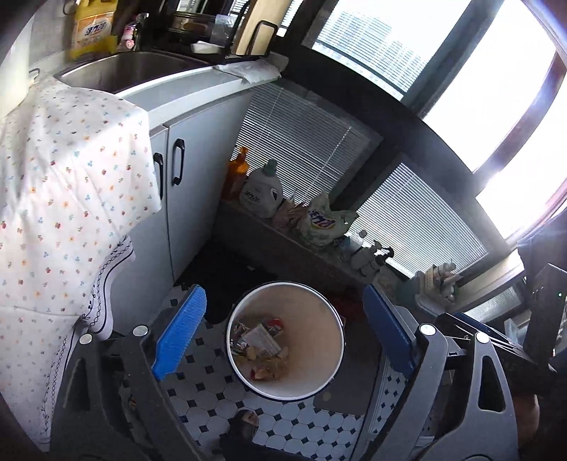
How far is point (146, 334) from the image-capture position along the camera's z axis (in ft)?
0.210

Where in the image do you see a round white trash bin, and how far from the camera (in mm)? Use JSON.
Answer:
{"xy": [330, 326], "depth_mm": 431}

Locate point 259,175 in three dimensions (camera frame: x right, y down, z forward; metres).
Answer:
(-0.090, -0.193, 0.801)

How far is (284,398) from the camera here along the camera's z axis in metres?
0.293

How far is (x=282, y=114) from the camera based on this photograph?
0.697 meters

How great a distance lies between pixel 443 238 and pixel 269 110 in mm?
899

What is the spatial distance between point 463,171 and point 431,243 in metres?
0.373

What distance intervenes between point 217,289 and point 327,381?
81.7 cm

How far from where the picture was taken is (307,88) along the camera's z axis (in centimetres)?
59.8

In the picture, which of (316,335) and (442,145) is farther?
(442,145)

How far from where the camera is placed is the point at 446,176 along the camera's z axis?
1.998ft

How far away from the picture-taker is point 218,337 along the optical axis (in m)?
0.906

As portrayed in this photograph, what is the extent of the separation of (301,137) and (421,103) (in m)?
0.446

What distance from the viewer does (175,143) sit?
35.8 centimetres

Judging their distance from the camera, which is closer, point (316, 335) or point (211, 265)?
point (316, 335)

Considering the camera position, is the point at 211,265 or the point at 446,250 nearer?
the point at 446,250

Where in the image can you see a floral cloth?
(63,198)

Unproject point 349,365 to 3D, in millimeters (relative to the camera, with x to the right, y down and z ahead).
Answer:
(383, 798, 1038)

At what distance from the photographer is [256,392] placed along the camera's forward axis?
28.5 centimetres
